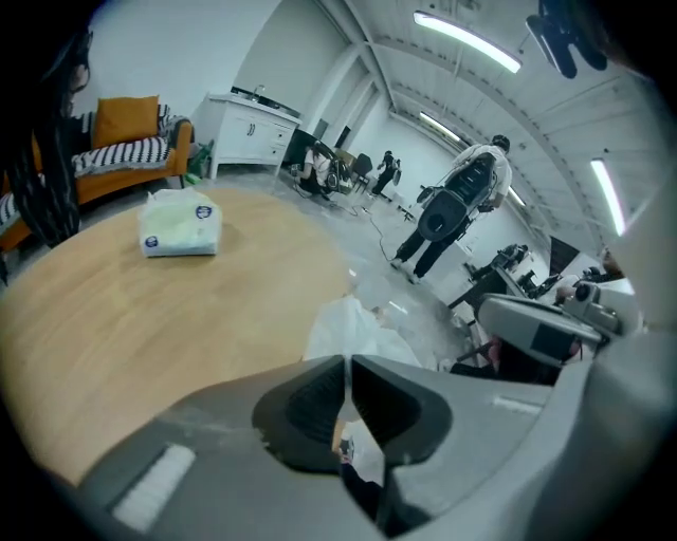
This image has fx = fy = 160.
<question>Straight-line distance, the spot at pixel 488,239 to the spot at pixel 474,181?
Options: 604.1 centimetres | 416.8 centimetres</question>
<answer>416.8 centimetres</answer>
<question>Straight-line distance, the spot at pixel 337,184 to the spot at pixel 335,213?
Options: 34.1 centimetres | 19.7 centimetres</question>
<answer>34.1 centimetres</answer>
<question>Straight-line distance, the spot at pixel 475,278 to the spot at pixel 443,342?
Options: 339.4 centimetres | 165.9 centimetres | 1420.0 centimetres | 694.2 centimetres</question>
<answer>339.4 centimetres</answer>
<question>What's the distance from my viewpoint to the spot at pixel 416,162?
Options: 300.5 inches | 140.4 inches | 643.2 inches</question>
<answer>140.4 inches</answer>
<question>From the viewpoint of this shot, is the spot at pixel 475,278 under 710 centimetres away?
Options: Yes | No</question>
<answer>Yes</answer>
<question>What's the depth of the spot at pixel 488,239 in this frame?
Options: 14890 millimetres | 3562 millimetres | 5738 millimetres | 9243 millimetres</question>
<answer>3562 millimetres</answer>
